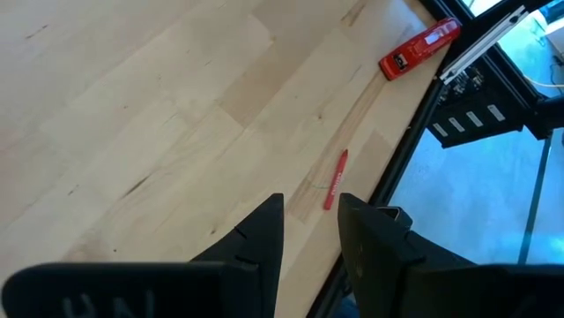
the loose red crayon at (335, 179) depth estimate: 37.5 centimeters
range point (102, 219) to the loose red crayon at (335, 179): 26.2 centimeters
direct distance point (434, 173)–point (466, 32): 120.0 centimeters
point (471, 24) / point (475, 160) distance: 150.8 centimeters
point (115, 14) to point (146, 231) straight line: 23.2 centimeters
farther from viewpoint point (471, 24) vs point (146, 231): point (471, 24)
